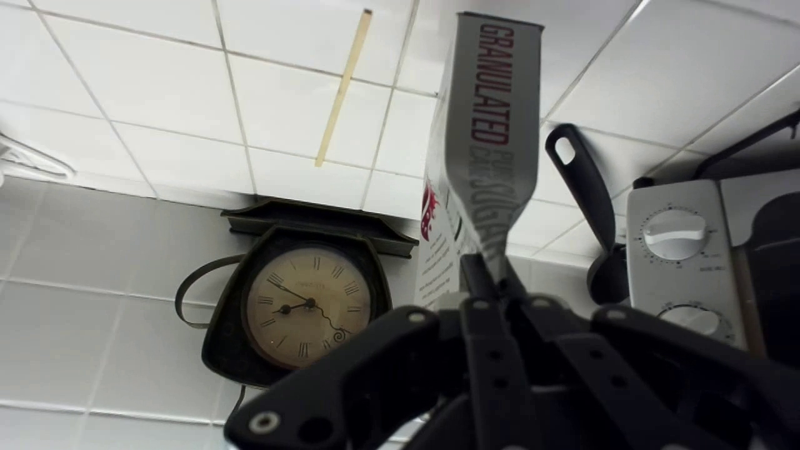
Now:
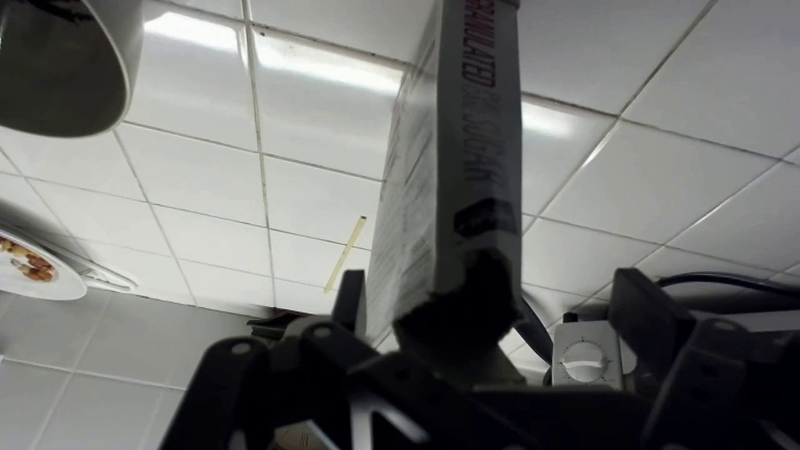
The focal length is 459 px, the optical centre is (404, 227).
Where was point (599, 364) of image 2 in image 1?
[699, 234]
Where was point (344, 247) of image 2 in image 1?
[340, 82]
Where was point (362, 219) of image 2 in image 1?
[366, 15]
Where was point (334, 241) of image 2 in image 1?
[325, 71]
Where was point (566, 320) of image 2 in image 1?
[639, 186]
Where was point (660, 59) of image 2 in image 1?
out of view
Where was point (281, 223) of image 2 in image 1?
[244, 40]
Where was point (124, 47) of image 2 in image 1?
out of view
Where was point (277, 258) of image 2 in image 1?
[246, 111]
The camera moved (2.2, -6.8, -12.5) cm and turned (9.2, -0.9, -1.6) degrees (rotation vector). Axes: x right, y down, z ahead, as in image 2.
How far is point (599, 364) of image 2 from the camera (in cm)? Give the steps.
Same point in image 1: (699, 234)
Lens distortion: small
Corrected for the turn = (699, 234) rotated by (-9.2, 0.9, 1.6) degrees = (713, 318)
Shift in x = 713 - 599 = 114 px
Pixels from centre = 713 - 404 = 309 px
Depth = (focal length * move right - pixels from centre * move ahead) / shift = (459 * 2.2 - 309 * (-12.5)) / 114 = (1009.8 - (-3862.5)) / 114 = 4872.3 / 114 = 42.7 cm
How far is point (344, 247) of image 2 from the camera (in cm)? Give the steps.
Same point in image 1: (340, 82)
Lens distortion: small
Corrected for the turn = (340, 82) rotated by (-9.2, 0.9, 1.6) degrees = (352, 158)
Shift in y = 158 - 247 = -89 px
Pixels from centre = 158 - 227 = -69 px
Depth = (focal length * move down - pixels from centre * move ahead) / shift = (459 * (-6.8) - (-69) * (-12.5)) / (-89) = (-3121.2 - 862.5) / (-89) = -3983.7 / (-89) = 44.8 cm
